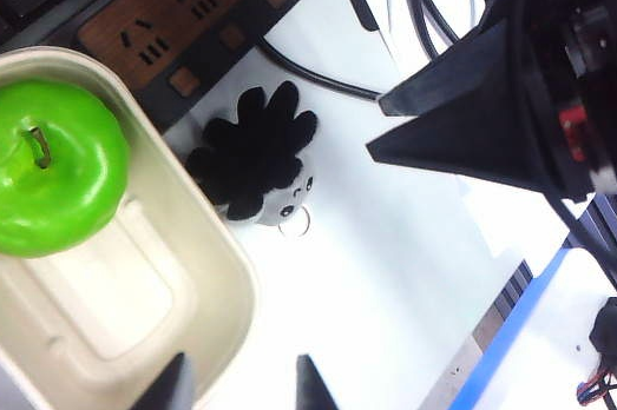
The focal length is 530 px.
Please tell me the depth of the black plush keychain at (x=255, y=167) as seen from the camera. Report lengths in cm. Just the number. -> 29.3
